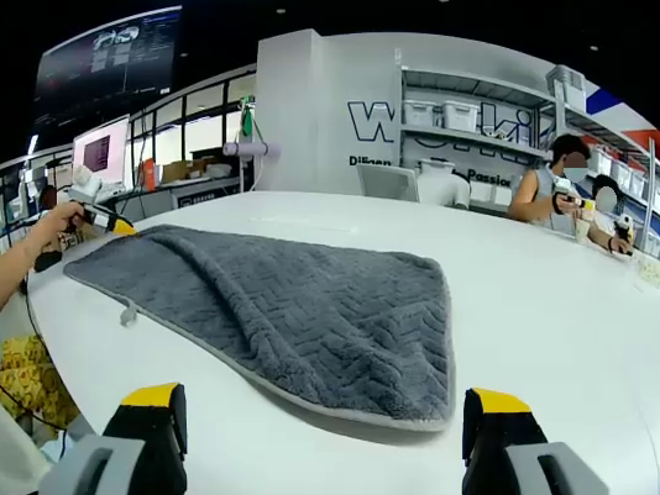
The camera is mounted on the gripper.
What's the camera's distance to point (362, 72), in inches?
Roughly 94.2 in.

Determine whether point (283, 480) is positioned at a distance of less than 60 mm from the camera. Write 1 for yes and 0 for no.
0

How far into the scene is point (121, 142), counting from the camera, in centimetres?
Roughly 56.7 cm.

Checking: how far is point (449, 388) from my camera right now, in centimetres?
Roughly 16.2 cm.

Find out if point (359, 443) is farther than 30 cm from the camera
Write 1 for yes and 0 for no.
0

